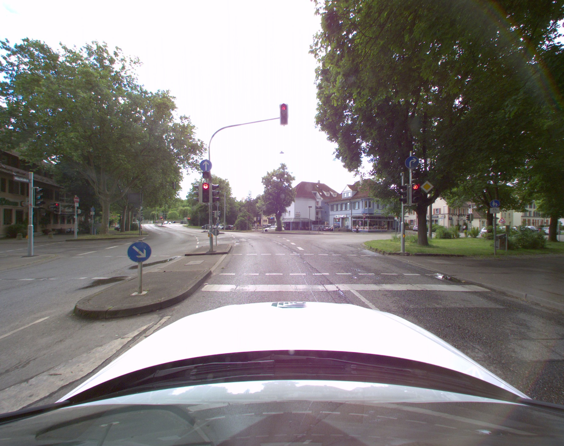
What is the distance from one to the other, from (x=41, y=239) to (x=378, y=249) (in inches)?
1219

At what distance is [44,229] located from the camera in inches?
1049

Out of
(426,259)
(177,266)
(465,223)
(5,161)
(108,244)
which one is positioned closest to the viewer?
(177,266)

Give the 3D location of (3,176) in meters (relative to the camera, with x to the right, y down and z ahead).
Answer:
(-27.70, -4.33, 20.67)

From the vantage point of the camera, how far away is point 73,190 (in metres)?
27.6

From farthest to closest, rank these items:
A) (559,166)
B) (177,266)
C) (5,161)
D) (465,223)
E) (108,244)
(465,223)
(5,161)
(108,244)
(559,166)
(177,266)

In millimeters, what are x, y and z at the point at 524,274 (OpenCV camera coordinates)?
(7260, 1585, 6419)

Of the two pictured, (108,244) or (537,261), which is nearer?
(537,261)

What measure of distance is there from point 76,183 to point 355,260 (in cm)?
3162

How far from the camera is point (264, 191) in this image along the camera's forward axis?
35.7 m

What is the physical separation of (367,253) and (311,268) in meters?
5.45

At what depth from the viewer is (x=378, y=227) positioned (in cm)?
4403

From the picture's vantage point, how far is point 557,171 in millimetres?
14245

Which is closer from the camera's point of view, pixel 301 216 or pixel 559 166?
pixel 559 166

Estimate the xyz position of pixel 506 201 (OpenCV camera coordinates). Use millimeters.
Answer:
(23904, -2181, 22930)

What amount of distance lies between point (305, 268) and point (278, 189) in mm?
29110

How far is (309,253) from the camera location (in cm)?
1061

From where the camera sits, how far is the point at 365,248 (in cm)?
1370

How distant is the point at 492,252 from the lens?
11.6 m

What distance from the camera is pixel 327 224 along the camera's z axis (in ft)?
175

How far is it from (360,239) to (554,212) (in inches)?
598

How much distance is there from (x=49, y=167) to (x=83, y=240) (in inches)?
470

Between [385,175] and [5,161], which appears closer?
[385,175]
